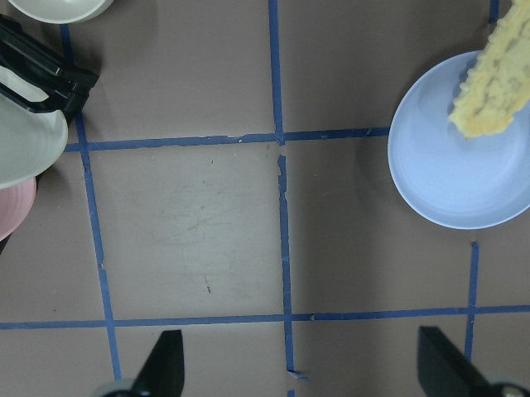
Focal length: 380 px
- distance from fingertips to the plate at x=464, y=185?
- 15.0in
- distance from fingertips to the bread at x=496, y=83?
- 14.7in
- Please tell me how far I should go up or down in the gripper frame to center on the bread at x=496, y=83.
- up by 6.0in
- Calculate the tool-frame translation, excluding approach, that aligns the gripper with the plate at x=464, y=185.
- right by 8.8in, up by 1.7in
